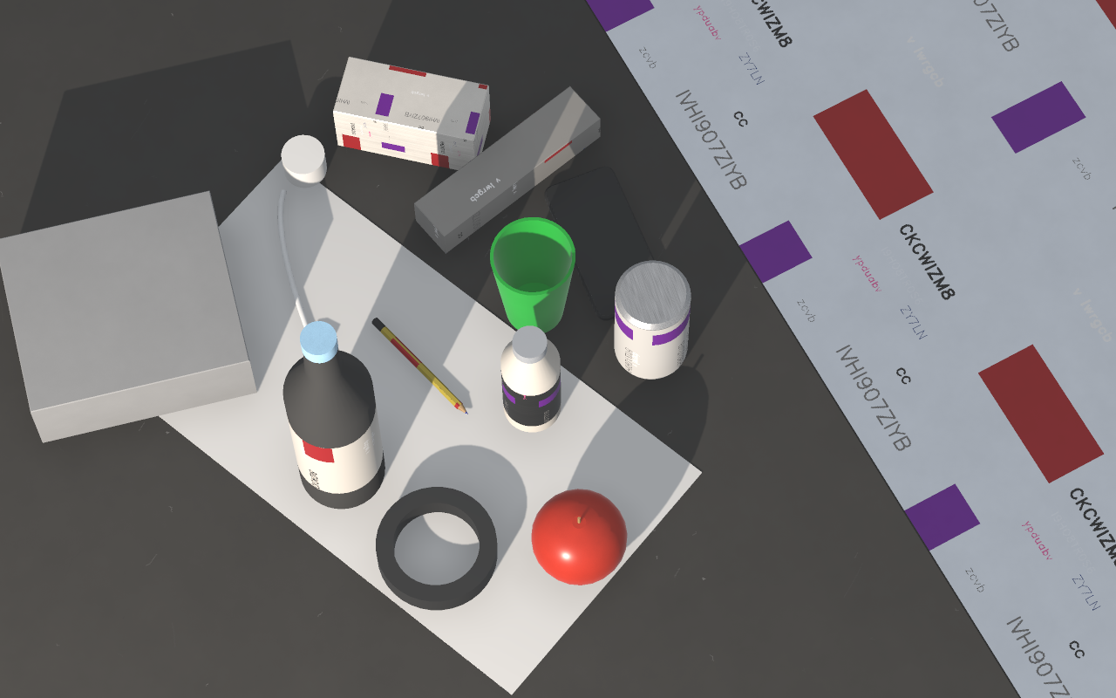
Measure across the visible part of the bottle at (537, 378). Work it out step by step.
True size ≈ 5.1 cm
Edges: (502, 379), (560, 378)
Apparent size = √((560 − 502)² + (379 − 378)²) = 58 px
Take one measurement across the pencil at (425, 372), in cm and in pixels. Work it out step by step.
True size ≈ 12.4 cm
Edges: (373, 319), (467, 414)
Apparent size = √((467 − 373)² + (414 − 319)²) = 134 px
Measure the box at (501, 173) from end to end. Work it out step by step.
True size ≈ 19.0 cm
Edges: (425, 231), (590, 108)
Apparent size = √((590 − 425)² + (231 − 108)²) = 206 px
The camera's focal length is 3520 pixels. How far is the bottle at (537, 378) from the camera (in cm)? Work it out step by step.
Distance = focal length × true size ÷ apparent size = 3520 × 5.1 ÷ 58 = 309.5 cm
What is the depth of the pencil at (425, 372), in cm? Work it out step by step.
Distance = focal length × true size ÷ apparent size = 3520 × 12.4 ÷ 134 = 325.7 cm
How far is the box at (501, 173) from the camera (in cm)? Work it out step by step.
Distance = focal length × true size ÷ apparent size = 3520 × 19.0 ÷ 206 = 324.7 cm
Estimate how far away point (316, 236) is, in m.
3.217
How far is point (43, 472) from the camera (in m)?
3.133
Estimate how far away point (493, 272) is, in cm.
307.7
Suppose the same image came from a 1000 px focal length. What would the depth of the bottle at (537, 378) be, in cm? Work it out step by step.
Distance = focal length × true size ÷ apparent size = 1000 × 5.1 ÷ 58 = 87.9 cm
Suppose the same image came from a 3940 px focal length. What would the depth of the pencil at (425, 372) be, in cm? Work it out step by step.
Distance = focal length × true size ÷ apparent size = 3940 × 12.4 ÷ 134 = 364.6 cm
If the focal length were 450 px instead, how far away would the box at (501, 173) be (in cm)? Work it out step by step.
Distance = focal length × true size ÷ apparent size = 450 × 19.0 ÷ 206 = 41.5 cm
